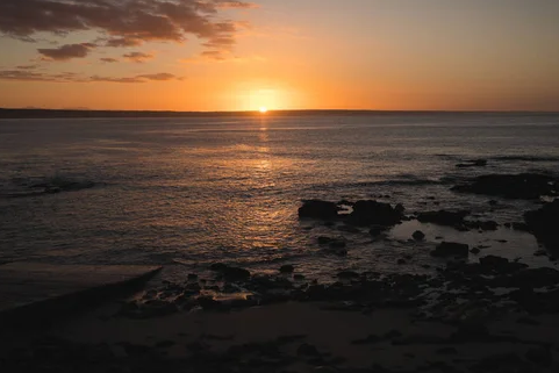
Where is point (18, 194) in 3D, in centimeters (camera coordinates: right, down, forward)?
(-1884, 58, 3576)

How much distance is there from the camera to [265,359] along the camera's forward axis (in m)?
11.0

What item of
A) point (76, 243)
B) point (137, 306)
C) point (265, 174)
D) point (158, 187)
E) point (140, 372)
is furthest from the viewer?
point (265, 174)

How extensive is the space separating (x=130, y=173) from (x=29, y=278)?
3480 centimetres

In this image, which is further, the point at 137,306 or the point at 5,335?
the point at 137,306

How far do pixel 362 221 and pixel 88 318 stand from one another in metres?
16.2

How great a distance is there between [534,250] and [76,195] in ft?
96.1

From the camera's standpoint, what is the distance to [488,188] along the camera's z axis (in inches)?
1441

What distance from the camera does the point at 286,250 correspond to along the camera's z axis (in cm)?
2159

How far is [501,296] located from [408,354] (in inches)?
207

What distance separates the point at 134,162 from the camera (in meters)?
61.4

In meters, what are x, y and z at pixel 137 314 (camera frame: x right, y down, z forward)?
(-3.91, 3.52, 13.80)

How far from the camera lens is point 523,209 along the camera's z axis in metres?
29.6

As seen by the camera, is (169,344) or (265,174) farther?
(265,174)

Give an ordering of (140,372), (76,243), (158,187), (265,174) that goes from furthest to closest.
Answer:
(265,174) > (158,187) > (76,243) > (140,372)

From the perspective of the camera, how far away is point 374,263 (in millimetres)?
19281

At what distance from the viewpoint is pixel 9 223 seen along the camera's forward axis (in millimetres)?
26626

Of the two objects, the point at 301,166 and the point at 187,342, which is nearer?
the point at 187,342

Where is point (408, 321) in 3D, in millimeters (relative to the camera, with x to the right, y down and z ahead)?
(3387, 3537, 13187)

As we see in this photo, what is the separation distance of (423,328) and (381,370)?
2760mm

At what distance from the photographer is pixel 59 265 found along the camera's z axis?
58.8 ft

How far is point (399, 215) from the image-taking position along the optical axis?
27484 mm

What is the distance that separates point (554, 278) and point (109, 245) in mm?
17718
